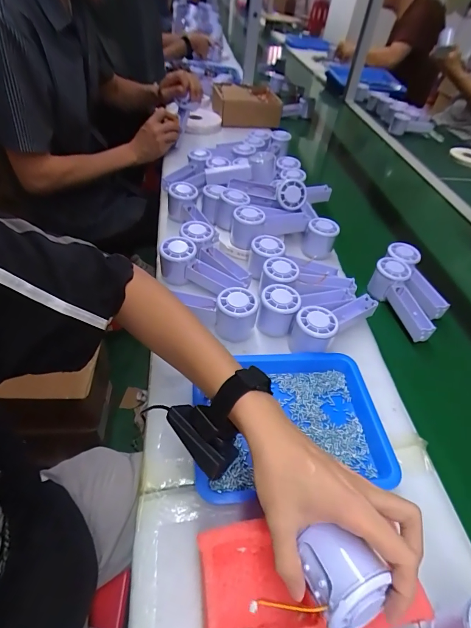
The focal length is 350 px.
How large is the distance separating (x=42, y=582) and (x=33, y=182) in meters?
0.73

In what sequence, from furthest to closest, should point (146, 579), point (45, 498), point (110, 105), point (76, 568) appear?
point (110, 105)
point (45, 498)
point (76, 568)
point (146, 579)

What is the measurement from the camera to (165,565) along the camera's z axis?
32.2cm

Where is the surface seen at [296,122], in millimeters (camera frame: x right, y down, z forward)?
(222, -696, 1267)

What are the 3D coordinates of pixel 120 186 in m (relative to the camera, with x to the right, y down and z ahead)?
(-0.328, -0.362, 0.990)

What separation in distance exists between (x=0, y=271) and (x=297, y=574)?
0.32 meters

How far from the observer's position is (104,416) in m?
1.05

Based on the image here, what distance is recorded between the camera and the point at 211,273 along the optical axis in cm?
54.2

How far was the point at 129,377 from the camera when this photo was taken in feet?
4.21

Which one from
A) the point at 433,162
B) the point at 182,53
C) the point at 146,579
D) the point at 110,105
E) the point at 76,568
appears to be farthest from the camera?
the point at 182,53

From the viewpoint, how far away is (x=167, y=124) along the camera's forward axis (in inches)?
32.78

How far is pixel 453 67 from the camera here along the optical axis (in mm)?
1298

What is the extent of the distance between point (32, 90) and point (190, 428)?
2.389 feet

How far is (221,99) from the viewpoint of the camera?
103.3 cm

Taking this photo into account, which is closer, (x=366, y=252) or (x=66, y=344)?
(x=66, y=344)

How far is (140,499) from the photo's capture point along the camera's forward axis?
357mm

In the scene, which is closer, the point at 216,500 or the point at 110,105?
the point at 216,500

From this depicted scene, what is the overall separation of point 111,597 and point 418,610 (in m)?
0.47

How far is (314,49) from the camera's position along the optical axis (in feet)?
6.45

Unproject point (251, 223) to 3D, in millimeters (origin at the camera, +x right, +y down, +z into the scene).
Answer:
(27, -153, 588)

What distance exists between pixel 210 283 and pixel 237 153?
43.8 centimetres

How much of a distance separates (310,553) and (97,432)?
33.50 inches

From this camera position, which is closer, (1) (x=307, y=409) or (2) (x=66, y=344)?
(2) (x=66, y=344)
